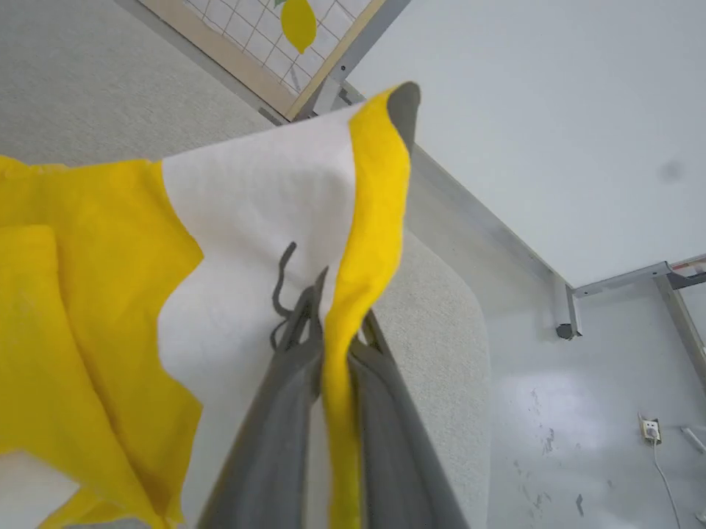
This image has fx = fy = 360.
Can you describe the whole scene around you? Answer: A yellow and white cloth with a dark curved marking is in front of me, with its yellow edge between my grey fingers, over a speckled light grey surface. Beyond it are a panel with a grid pattern and a yellow lemon, and a white surface with a metal frame. Further down is a pale, scuffed floor with a power socket and a white cable.
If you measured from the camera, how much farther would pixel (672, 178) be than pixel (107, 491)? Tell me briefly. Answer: About 86.6 centimetres.
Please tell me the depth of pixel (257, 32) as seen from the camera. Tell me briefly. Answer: 72.2 centimetres, roughly.
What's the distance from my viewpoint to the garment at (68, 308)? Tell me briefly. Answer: I'd estimate 12.3 centimetres.
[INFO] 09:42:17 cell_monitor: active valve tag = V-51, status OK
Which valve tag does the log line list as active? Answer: The active valve tag is V-51.
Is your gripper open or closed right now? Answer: My gripper is closed on the edge of a piece of fabric.
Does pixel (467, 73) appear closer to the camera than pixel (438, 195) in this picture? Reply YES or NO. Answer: YES.
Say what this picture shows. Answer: My gripper's two grey fingers are pinching a yellow and white piece of cloth with a dark squiggly mark, above a light grey surface.
